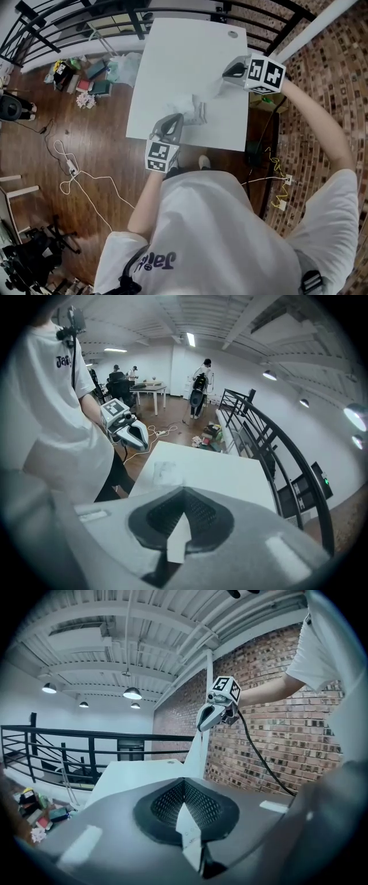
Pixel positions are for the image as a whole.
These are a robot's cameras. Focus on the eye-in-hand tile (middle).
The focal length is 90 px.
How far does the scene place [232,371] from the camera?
10.064 feet

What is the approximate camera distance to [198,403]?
2187mm

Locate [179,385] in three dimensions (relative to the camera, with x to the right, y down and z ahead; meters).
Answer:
(-0.259, -2.985, 4.024)

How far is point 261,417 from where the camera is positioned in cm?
94.8

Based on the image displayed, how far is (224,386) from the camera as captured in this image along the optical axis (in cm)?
360.8

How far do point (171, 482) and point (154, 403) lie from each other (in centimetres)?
258.3

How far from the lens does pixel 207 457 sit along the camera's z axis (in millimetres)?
556

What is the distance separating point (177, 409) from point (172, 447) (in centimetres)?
294.7

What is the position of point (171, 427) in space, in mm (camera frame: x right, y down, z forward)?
(-337, -384, 2207)

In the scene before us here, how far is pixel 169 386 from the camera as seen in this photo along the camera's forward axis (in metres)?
4.255

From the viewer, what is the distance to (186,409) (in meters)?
3.322

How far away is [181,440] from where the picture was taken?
6.181 feet

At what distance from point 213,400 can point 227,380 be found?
1.267m

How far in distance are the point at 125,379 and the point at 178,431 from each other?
1682 mm

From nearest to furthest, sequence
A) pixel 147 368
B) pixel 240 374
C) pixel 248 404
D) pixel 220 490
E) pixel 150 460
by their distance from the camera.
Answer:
pixel 220 490 < pixel 150 460 < pixel 248 404 < pixel 240 374 < pixel 147 368

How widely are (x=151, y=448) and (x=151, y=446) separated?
0.209 feet

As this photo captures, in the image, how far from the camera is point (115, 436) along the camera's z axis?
0.802 ft

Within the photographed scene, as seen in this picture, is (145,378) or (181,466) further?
(145,378)

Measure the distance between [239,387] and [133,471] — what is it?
521.4 cm

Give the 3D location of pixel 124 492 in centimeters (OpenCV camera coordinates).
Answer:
(-87.3, 72.2, 99.5)

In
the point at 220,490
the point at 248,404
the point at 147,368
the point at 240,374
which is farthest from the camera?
the point at 147,368

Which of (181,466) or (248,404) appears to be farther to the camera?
(248,404)

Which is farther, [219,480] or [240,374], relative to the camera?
[240,374]
